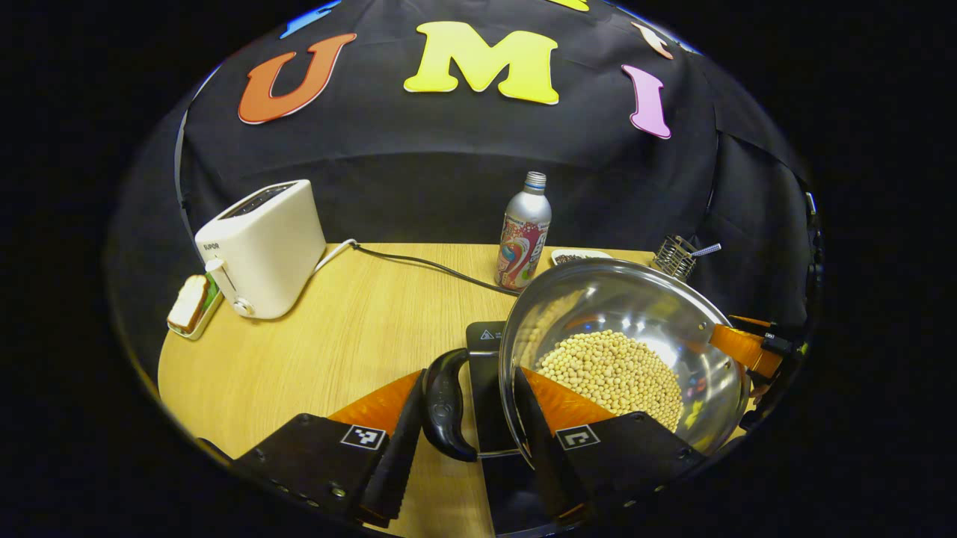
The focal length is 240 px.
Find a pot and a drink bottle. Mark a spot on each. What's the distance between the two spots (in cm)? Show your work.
Pot: at (624, 351), depth ≈ 18.9 cm
Drink bottle: at (523, 232), depth ≈ 28.1 cm
Difference across the image ≈ 16.8 cm
Depth difference = 28.1 − 18.9 = 9.2 cm
Straight-line distance = √(difference across the image² + depth difference²) = √(16.8² + 9.2²) = 19.2 cm
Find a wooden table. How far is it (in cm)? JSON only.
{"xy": [344, 336], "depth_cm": 24.5}
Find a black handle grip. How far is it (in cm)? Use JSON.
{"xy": [445, 407], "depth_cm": 10.1}
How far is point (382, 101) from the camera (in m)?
0.327
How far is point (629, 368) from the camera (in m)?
0.174
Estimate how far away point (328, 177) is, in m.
0.391
